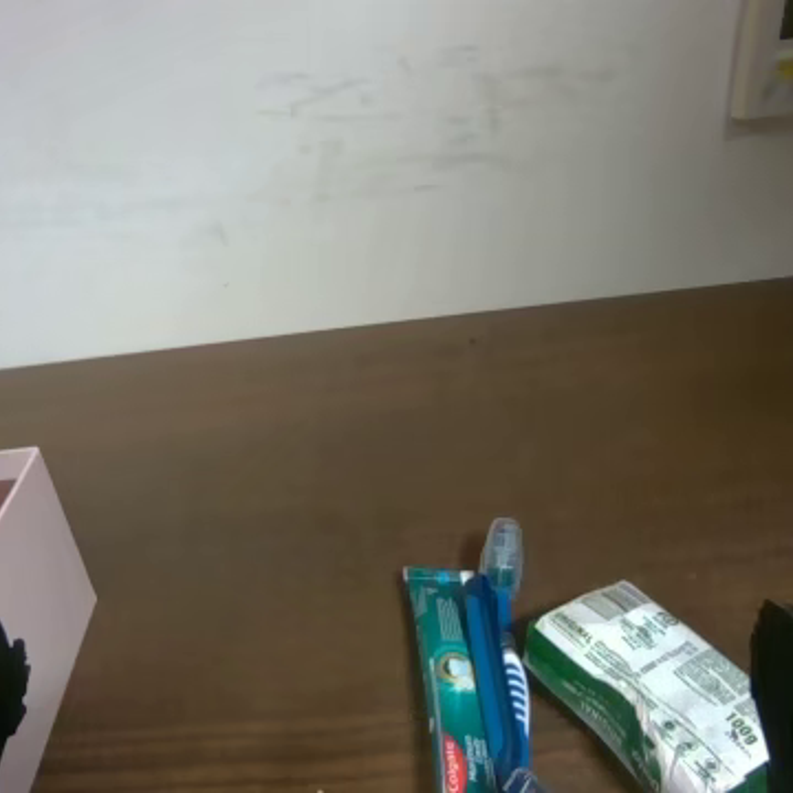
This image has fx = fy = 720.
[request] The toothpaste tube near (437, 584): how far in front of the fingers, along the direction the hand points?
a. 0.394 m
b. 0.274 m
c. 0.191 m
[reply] c
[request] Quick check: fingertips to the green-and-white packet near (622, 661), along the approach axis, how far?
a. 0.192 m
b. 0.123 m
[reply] b
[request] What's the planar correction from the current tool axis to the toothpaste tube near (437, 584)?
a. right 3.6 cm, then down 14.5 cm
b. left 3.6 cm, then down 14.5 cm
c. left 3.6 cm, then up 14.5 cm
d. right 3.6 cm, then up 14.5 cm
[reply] a
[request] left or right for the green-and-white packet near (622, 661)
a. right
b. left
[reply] a
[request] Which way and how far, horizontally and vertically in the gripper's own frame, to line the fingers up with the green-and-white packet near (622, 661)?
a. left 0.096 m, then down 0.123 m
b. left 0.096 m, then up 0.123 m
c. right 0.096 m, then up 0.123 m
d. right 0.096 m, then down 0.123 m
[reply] d
